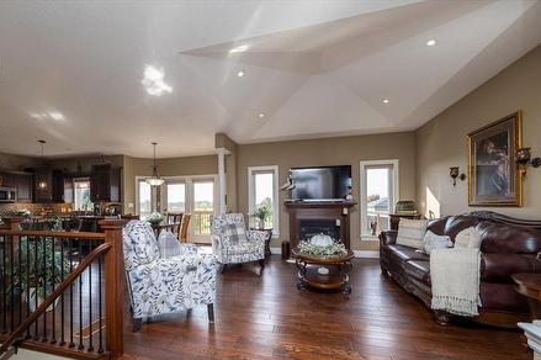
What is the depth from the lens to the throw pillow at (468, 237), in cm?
290.9
